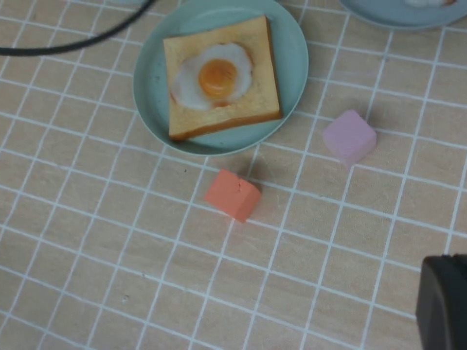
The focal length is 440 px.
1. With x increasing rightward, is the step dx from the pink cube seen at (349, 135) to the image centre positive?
no
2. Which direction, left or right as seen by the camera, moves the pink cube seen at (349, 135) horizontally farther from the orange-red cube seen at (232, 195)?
right
